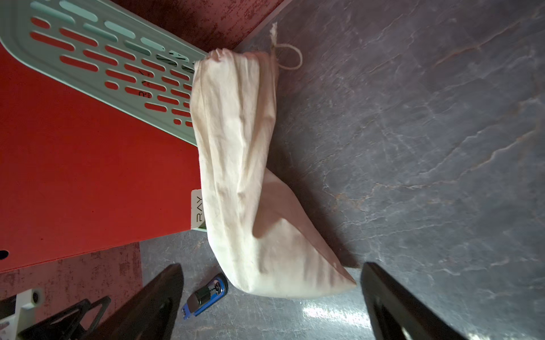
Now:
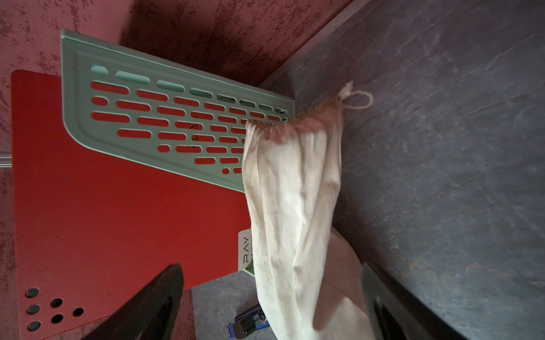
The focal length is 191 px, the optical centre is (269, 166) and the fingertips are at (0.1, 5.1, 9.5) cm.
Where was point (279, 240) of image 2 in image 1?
[223, 166]
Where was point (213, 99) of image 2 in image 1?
[165, 53]
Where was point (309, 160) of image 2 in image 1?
[245, 85]
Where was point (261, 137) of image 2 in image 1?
[203, 61]
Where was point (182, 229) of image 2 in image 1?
[131, 179]
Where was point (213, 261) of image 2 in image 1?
[165, 216]
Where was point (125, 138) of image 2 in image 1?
[68, 65]
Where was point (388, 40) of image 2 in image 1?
[317, 19]
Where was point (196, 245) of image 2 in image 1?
[147, 198]
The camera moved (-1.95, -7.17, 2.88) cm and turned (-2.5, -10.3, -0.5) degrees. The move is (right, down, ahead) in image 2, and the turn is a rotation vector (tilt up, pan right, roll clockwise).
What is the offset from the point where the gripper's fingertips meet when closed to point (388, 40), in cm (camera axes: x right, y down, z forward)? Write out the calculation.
In image 1: (317, 19)
Lens distortion: small, but non-square pixels can throw off triangulation
Depth by eye ≈ 22.3 cm
Right of the camera ≈ 13.9 cm
Down from the camera ≈ -13.8 cm
Offset = (right, down, depth) - fingertips = (13.9, -13.8, 22.3) - (0.1, 5.1, 9.5) = (13.8, -18.9, 12.8) cm
Between the fingers? no
